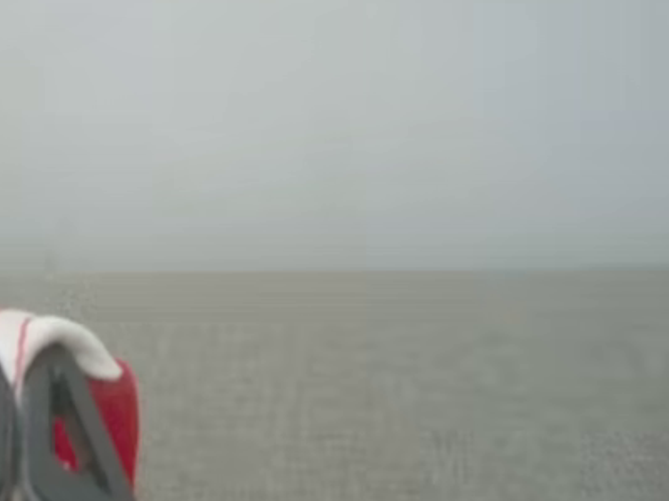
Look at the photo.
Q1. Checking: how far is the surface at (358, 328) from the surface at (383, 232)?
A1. 22.7 centimetres

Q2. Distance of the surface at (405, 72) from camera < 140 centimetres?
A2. Yes

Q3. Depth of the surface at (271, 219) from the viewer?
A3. 61.4 centimetres

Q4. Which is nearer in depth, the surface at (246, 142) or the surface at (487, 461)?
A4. The surface at (487, 461)

